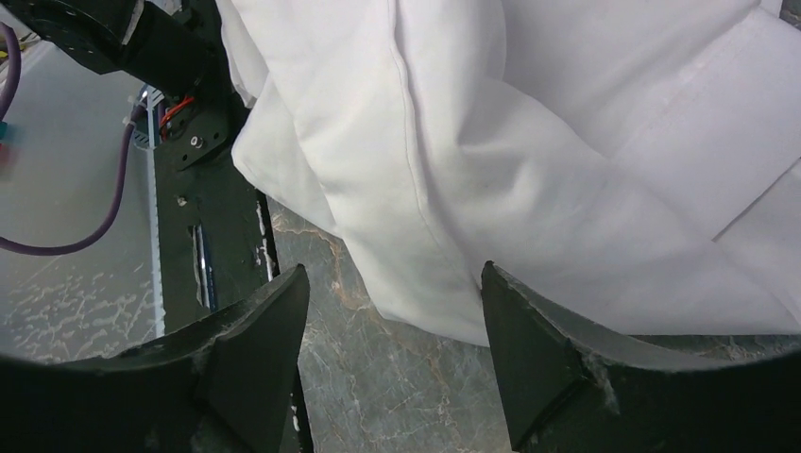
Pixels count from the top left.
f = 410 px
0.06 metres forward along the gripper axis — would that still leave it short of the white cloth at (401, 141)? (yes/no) No.
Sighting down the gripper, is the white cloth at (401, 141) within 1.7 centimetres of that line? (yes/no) No.
